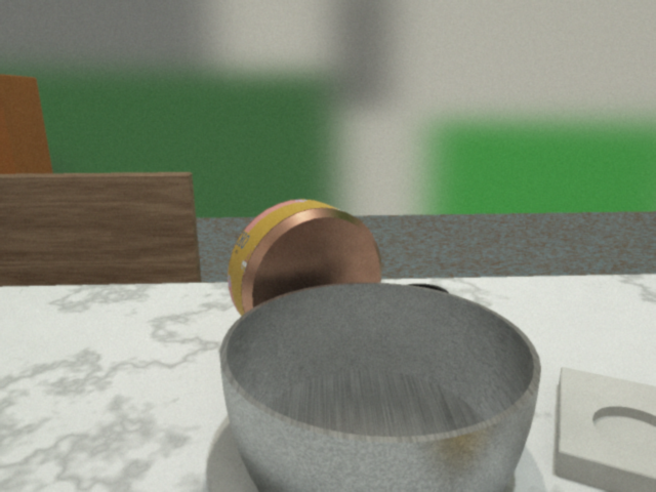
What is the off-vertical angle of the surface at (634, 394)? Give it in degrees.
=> 90
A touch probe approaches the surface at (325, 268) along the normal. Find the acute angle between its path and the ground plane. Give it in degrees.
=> 0
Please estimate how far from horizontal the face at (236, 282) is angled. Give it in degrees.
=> 84
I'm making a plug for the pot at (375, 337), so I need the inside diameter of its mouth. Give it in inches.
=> 4.6
